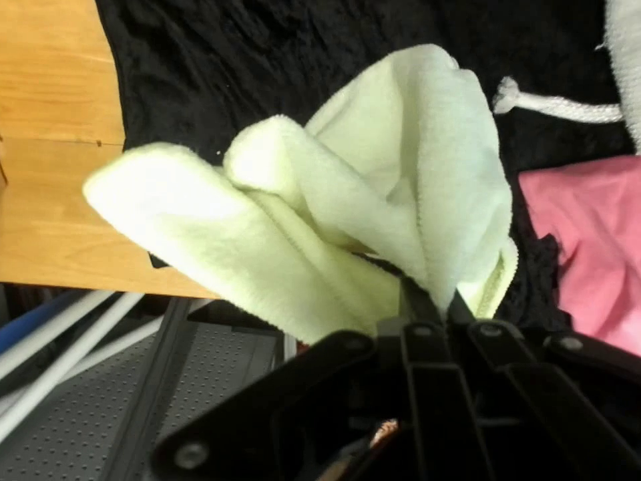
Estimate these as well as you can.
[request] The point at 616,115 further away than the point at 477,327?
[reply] Yes
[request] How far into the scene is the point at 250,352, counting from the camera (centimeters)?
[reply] 136.7 centimetres
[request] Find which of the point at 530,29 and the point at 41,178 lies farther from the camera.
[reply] The point at 41,178
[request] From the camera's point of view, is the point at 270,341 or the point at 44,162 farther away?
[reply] The point at 270,341
